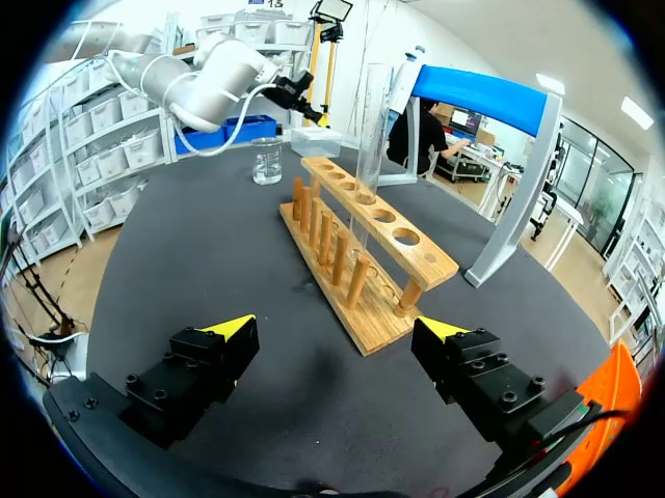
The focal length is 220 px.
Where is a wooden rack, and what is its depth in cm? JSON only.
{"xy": [377, 313], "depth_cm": 18.8}
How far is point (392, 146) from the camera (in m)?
1.661
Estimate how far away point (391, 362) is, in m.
0.164
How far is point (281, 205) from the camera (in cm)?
31.9
